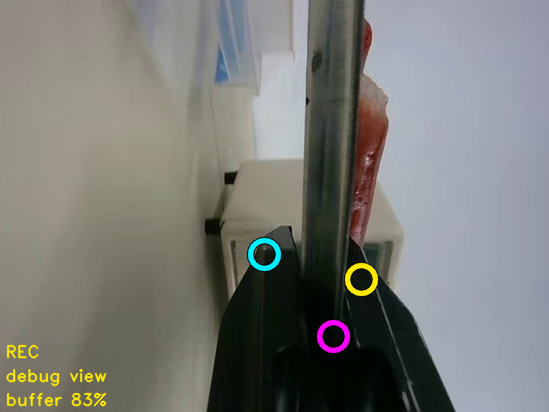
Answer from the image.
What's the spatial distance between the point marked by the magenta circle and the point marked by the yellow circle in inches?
0.5 in
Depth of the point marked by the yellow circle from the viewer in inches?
2.7 in
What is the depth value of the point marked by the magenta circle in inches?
2.4 in
